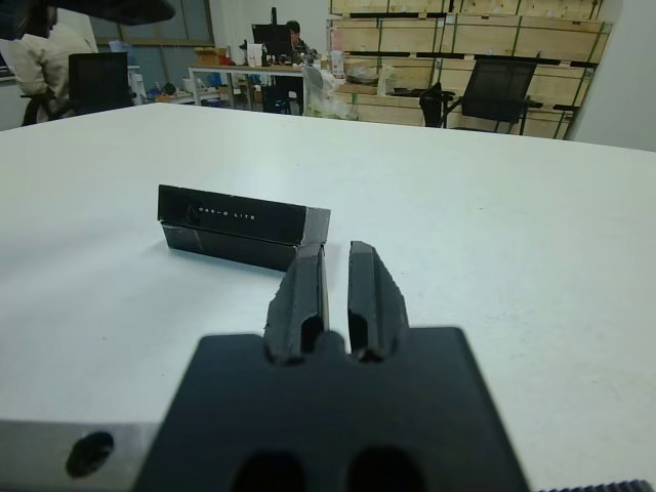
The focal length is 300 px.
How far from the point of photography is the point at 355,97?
2639 mm

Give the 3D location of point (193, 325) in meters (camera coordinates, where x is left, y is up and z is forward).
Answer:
(0.082, -0.035, 0.172)

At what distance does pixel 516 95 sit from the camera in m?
1.919

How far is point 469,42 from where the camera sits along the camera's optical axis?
2.153m

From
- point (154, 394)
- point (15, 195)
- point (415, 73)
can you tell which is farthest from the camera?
point (415, 73)

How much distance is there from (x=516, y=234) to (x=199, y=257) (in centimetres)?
27.2

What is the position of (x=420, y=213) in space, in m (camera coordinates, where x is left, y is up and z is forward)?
(-0.082, 0.049, 0.302)

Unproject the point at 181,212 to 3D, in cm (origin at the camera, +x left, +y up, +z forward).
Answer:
(11.4, 3.7, 22.1)

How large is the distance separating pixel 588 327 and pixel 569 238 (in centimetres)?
12.5

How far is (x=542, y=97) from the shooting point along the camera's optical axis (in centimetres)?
213.2

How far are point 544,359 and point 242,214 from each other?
0.202m

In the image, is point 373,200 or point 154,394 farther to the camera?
point 373,200

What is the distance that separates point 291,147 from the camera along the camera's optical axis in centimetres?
49.4

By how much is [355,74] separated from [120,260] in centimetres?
284.1

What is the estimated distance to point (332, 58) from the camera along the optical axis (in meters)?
2.570

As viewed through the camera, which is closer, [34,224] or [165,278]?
[165,278]

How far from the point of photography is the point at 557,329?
180mm

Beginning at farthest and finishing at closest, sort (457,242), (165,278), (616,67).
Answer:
1. (616,67)
2. (457,242)
3. (165,278)

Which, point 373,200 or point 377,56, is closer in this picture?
point 373,200

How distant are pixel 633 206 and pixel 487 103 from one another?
6.713 feet

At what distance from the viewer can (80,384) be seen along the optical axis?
13.9cm

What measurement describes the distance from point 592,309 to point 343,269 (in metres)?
0.167

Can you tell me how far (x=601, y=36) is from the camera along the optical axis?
6.067ft
